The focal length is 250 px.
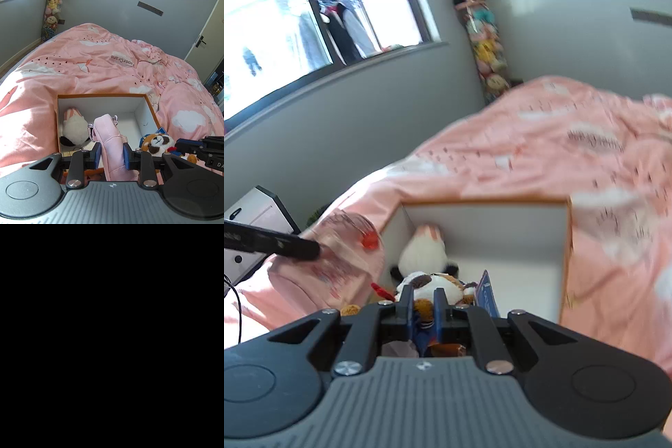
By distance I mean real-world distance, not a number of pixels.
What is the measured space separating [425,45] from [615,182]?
71.12 inches

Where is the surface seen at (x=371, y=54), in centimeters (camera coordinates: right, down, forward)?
(-52.9, -126.1, 154.5)

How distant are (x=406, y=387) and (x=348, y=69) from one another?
5.711ft

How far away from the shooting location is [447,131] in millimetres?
889

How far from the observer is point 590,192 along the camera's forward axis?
43.8cm

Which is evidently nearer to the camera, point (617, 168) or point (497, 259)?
point (497, 259)

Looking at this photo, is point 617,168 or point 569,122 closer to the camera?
point 617,168

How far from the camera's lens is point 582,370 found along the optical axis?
52 mm

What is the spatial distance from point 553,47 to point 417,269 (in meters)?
2.12

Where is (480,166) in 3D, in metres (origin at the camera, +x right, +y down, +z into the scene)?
(0.088, -0.154, 0.680)

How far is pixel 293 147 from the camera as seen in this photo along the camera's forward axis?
1.25 metres

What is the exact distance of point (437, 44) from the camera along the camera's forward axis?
1.67 meters

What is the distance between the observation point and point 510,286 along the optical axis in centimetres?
39.9

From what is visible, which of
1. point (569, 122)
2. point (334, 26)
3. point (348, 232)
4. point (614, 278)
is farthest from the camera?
point (334, 26)

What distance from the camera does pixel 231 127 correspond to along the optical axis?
984 mm

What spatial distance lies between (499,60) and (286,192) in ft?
6.43

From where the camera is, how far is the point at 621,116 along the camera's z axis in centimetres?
62.4

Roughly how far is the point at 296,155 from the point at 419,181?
1117 millimetres

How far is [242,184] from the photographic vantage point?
1.08 metres

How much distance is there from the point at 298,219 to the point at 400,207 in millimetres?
1223

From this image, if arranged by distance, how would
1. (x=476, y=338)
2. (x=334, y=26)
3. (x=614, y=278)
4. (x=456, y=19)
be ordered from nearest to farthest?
(x=476, y=338), (x=614, y=278), (x=334, y=26), (x=456, y=19)

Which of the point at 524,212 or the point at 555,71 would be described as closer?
the point at 524,212

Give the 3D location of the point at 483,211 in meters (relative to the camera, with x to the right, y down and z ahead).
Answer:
(0.057, -0.020, 0.408)
